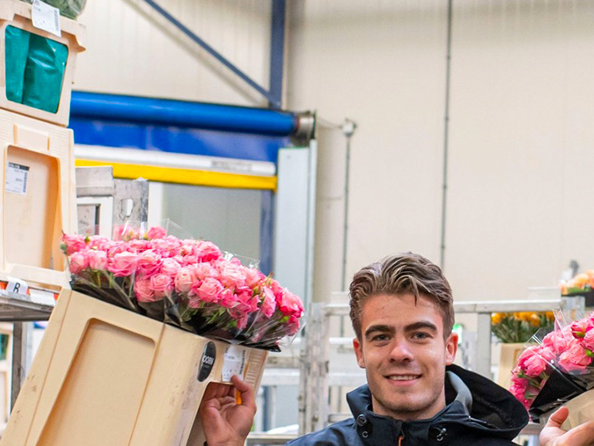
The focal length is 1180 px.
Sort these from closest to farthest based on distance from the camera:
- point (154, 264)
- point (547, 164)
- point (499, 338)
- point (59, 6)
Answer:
point (154, 264) < point (59, 6) < point (499, 338) < point (547, 164)

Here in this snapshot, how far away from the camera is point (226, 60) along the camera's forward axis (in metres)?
12.5

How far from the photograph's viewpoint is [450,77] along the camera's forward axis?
1188 centimetres

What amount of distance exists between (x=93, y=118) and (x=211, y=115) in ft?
3.77

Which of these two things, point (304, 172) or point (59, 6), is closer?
point (59, 6)

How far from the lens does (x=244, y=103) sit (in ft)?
41.1

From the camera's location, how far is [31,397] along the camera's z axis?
2.46 meters

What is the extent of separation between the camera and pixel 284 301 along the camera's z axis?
2.57 meters

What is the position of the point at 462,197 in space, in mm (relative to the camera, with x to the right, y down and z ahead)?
(1637, -252, 11611)

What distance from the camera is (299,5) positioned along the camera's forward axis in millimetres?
12833

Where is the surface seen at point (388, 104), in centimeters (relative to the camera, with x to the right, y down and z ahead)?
(94, -121, 1210)

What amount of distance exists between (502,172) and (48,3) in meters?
8.57

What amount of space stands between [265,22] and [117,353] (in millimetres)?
10596

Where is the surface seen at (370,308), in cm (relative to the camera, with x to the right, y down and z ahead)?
(16, 18, 251)

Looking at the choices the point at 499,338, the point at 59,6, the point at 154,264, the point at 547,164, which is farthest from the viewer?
the point at 547,164

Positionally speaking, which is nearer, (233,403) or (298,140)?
(233,403)

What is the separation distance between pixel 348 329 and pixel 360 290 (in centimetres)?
934

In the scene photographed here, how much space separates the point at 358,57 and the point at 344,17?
0.49 m

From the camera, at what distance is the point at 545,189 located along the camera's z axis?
1126 cm

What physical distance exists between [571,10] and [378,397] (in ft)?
31.6

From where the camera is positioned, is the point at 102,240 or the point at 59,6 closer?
the point at 102,240

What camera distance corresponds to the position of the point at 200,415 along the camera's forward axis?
2.49 metres

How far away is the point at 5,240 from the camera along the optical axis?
3.16 m
